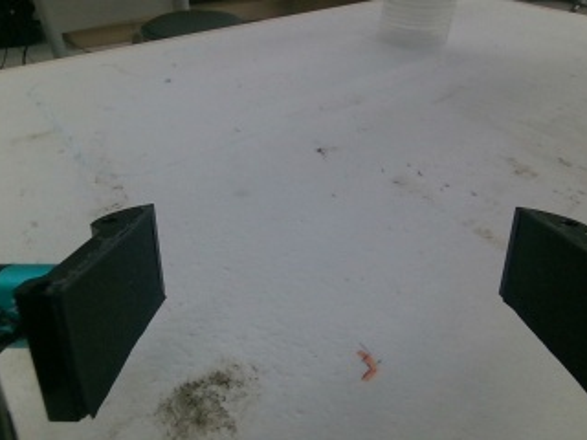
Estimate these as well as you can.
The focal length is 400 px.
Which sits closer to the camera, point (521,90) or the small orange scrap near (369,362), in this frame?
The small orange scrap near (369,362).

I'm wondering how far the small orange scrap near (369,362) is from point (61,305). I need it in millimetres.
Roughly 102 mm.

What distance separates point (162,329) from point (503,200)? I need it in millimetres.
Roughly 176 mm.

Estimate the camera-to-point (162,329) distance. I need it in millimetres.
Roughly 143 mm.

